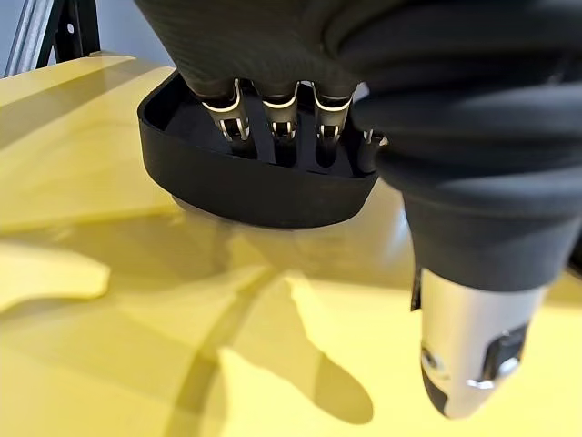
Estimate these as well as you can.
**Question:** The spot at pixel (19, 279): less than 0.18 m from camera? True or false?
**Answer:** True

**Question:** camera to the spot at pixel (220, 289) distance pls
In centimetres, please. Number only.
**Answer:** 13.0

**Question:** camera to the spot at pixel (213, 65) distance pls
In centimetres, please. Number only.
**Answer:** 8.4

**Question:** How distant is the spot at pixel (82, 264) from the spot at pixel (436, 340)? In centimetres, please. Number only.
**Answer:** 13.8

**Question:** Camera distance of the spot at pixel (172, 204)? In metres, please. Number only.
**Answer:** 0.173

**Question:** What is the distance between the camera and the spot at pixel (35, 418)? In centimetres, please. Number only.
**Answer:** 8.0

